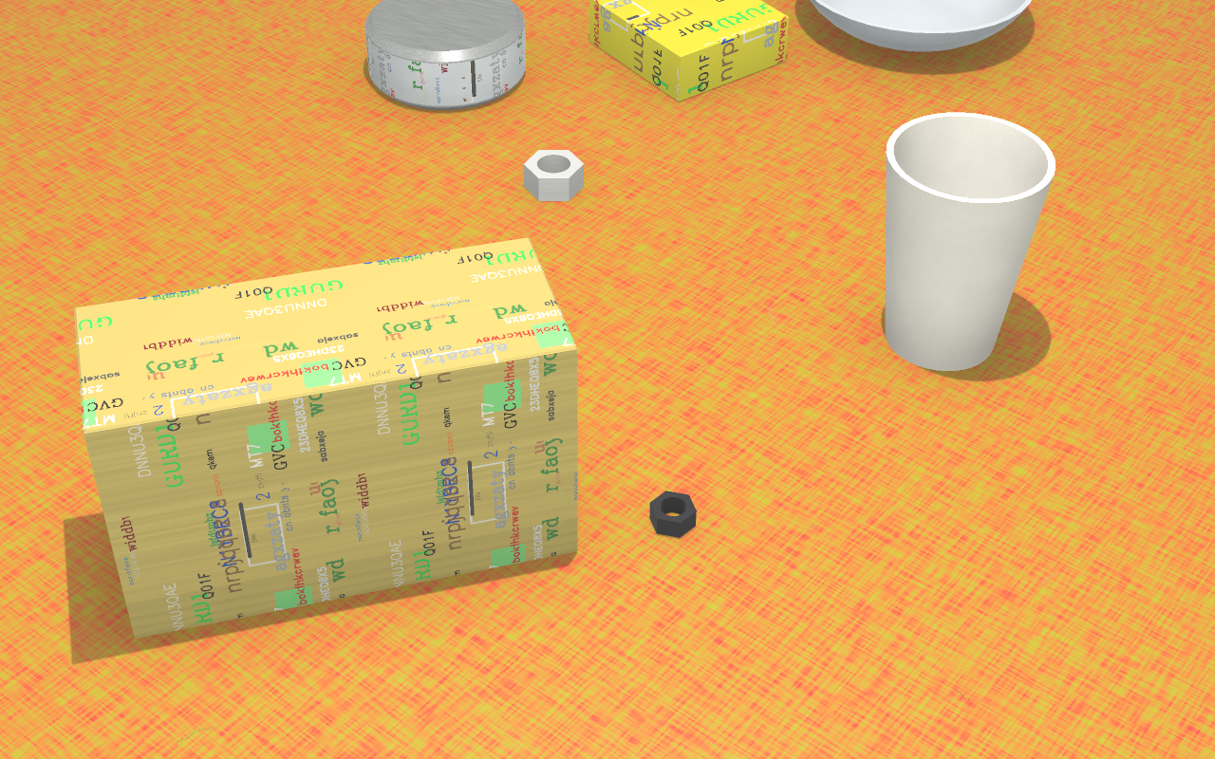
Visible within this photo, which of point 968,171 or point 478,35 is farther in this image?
point 478,35

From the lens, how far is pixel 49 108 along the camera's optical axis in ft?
2.96

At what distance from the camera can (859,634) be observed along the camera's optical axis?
62.8 centimetres

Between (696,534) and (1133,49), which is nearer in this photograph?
(696,534)

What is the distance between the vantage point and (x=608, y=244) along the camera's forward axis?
2.671 feet

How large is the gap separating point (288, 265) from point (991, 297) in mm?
321

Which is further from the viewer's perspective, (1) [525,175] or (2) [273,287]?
(1) [525,175]

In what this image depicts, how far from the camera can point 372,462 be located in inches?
23.62

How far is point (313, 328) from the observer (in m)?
0.60

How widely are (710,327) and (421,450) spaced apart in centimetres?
20.3

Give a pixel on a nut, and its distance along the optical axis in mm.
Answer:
(553, 175), 835 mm

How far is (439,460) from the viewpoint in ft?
2.00

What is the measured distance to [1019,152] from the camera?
2.365 feet

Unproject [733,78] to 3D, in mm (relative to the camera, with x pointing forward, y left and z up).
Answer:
(930, -68, 163)

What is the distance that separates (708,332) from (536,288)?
0.16 m

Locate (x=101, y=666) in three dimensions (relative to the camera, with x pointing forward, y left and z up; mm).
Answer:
(613, 181, -103)

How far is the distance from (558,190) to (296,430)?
11.42 inches

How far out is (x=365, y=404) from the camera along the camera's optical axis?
22.94 inches

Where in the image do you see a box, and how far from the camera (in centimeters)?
(690, 40), 90.9 centimeters
